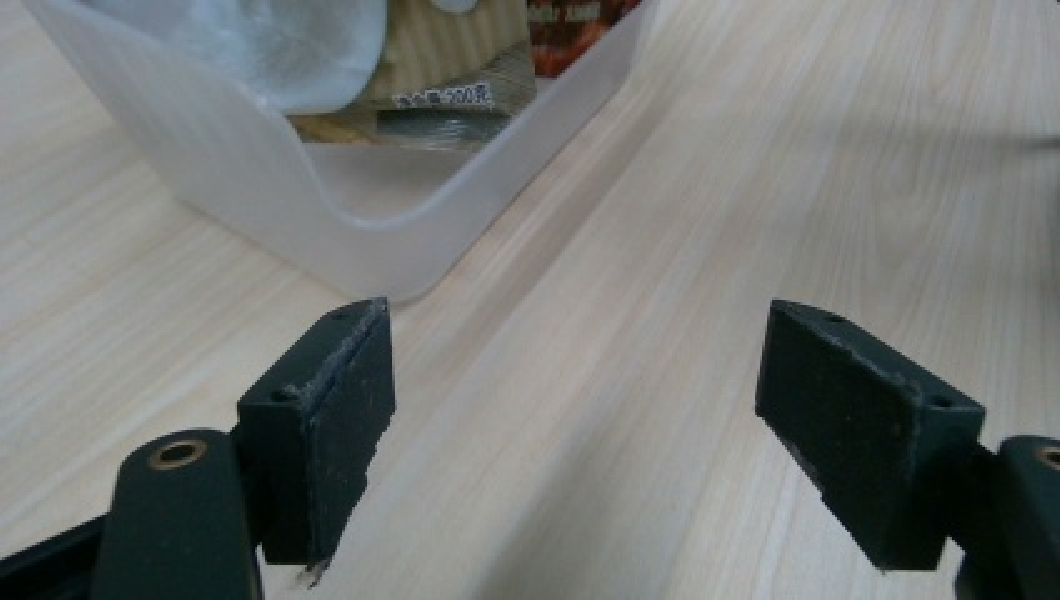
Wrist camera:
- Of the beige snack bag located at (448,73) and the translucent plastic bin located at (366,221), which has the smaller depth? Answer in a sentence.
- The translucent plastic bin is in front.
